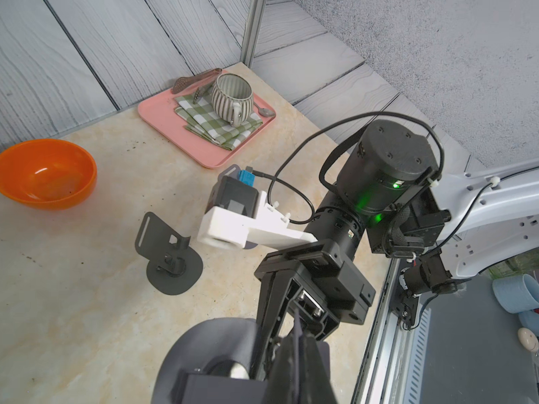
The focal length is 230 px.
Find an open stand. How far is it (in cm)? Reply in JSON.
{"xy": [169, 261], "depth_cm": 33.5}
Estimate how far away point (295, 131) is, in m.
0.690
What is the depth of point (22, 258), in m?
0.319
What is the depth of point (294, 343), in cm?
8.4
